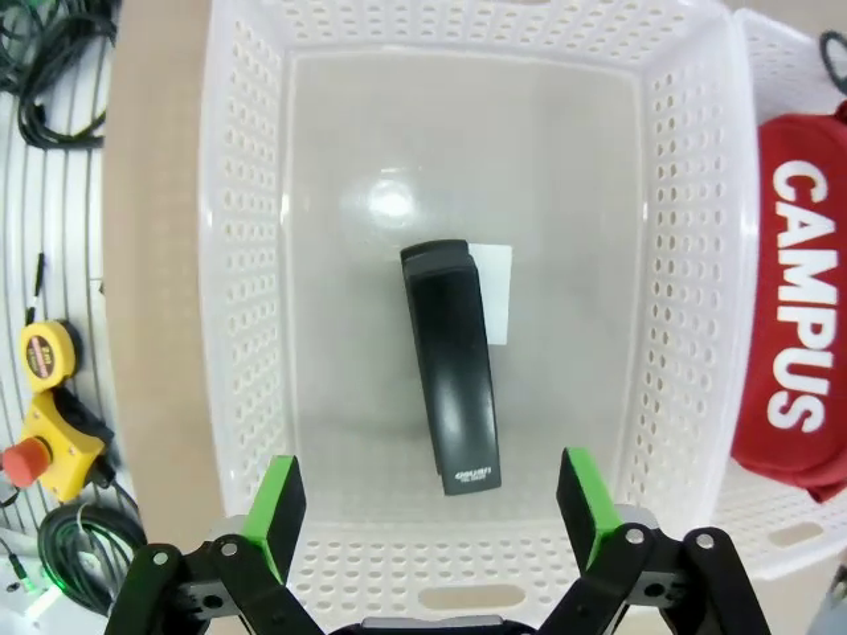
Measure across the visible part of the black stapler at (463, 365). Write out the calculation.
Real size ≈ 2.9 cm
Opposite edges: (419, 373), (488, 361)
Apparent size = sqrt((488 - 419)^2 + (373 - 361)^2) = 70 px
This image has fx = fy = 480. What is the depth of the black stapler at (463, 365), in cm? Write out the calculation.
Distance from the camera = focal length * real size / apparent size = 480 * 2.9 / 70 = 19.9 cm
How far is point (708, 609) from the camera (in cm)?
7.2
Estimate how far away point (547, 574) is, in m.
0.223
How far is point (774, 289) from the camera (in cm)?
22.0
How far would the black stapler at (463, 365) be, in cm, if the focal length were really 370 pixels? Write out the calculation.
Distance from the camera = focal length * real size / apparent size = 370 * 2.9 / 70 = 15.3 cm
